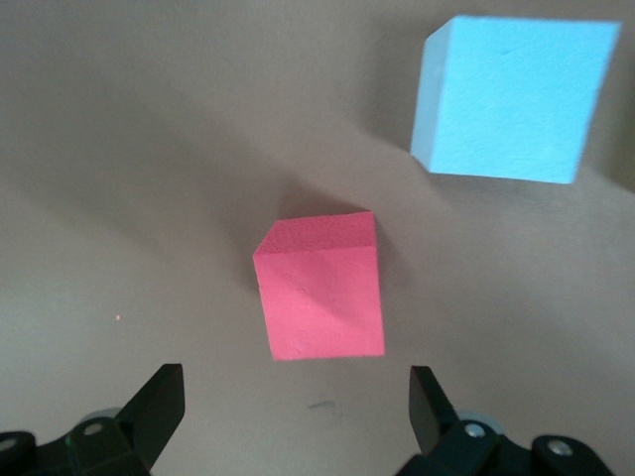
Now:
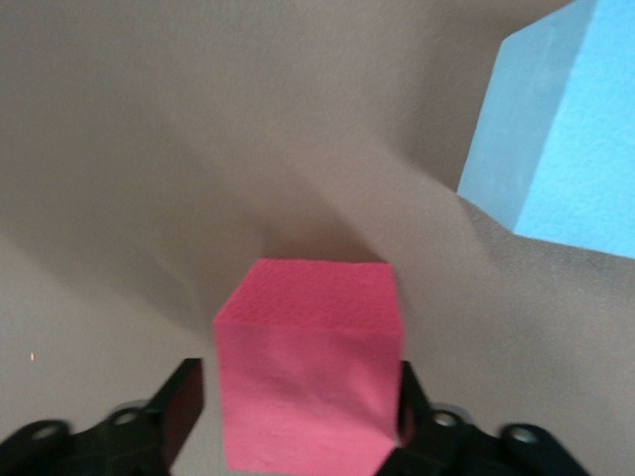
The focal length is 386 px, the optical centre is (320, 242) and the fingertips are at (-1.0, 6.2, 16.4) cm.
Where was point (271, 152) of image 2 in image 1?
[273, 140]
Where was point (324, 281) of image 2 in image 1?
[324, 226]
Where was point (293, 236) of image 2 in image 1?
[298, 200]
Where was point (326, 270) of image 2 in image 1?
[325, 220]
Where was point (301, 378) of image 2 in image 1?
[314, 287]
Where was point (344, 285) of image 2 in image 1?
[338, 227]
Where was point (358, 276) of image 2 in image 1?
[348, 221]
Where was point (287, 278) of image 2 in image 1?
[297, 228]
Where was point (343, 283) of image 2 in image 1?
[337, 226]
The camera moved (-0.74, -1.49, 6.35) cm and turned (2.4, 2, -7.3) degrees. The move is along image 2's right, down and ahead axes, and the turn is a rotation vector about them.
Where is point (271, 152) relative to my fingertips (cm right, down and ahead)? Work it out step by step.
Match in image 1: (273, 140)
Lens distortion: small
Without the rotation = (273, 140) rotated by (-2.4, -2, 7.3) degrees = (272, 151)
Parallax in x = 272 − 271 = 1 px, too small to triangulate
Depth by eye ≈ 16.1 cm
Right of the camera = (x − centre x) × depth ÷ focal length = (271 − 320) × 16.1 ÷ 386 = -2.0 cm
Down from the camera = (y − centre y) × depth ÷ focal length = (152 − 242) × 16.1 ÷ 386 = -3.8 cm
From the fingertips = (right, down, depth) − fingertips = (-2.0, -3.8, 16.1) − (-1.0, 6.2, 16.4) = (-1.0, -10.0, -0.3) cm
If I closed now, would that point be between the fingertips? no
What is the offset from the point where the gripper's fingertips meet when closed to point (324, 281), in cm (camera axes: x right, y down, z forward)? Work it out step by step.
Match in image 1: (324, 226)
Lens distortion: small
Without the rotation = (324, 226) rotated by (-2.4, -2, 7.3) degrees = (312, 242)
Parallax in y = 242 − 281 = -39 px
Pixels from centre = 242 − 242 = 0 px
Depth = (focal length × move down − pixels from centre × move ahead) ÷ parallax = (386 × (-1.49) − 0 × 6.35) ÷ (-39) = (-575.14 − 0) ÷ (-39) = -575.14 ÷ (-39) = 14.7 cm
Right of the camera = (x − centre x) × depth ÷ focal length = (324 − 320) × 14.7 ÷ 386 = 0.2 cm
Down from the camera = (y − centre y) × depth ÷ focal length = (281 − 242) × 14.7 ÷ 386 = 1.5 cm
From the fingertips = (right, down, depth) − fingertips = (0.2, 1.5, 14.7) − (-1.0, 6.2, 16.4) = (1.2, -4.7, -1.7) cm
If I closed now, would that point be between the fingertips? no
